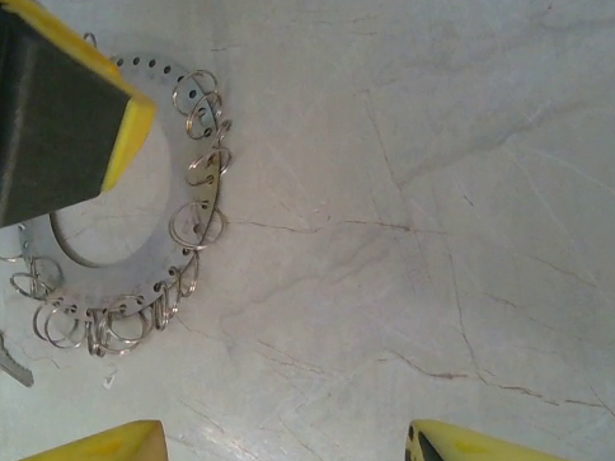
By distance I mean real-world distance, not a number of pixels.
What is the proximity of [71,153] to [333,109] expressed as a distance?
104 mm

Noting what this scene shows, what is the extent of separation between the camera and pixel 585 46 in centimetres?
17.2

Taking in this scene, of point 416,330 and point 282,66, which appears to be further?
point 282,66

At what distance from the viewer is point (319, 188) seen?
20.4 centimetres

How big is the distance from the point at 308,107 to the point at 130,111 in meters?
0.08

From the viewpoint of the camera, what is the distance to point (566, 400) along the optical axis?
15.7cm

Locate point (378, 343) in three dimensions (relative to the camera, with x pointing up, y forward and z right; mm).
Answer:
(-42, 184, 26)

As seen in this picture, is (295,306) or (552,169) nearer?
(552,169)

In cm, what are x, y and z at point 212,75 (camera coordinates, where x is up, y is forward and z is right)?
(7.3, 23.6, -4.5)

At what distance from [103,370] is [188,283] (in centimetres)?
6.6

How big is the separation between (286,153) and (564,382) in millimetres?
132

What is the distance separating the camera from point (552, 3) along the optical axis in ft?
0.58

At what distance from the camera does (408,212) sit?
7.36 inches

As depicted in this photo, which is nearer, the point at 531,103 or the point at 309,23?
the point at 531,103

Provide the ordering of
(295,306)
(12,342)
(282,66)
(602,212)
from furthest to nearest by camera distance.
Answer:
1. (12,342)
2. (282,66)
3. (295,306)
4. (602,212)

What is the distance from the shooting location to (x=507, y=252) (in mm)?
171

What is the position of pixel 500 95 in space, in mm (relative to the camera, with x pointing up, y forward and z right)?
(47, 180, 67)

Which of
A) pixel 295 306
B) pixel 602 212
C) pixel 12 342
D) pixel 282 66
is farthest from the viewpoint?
pixel 12 342

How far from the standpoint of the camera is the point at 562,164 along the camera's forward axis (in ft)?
0.55

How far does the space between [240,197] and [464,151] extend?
93 mm

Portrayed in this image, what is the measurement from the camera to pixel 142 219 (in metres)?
0.24

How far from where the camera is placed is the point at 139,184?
0.806 feet

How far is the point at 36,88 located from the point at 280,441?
0.15 meters
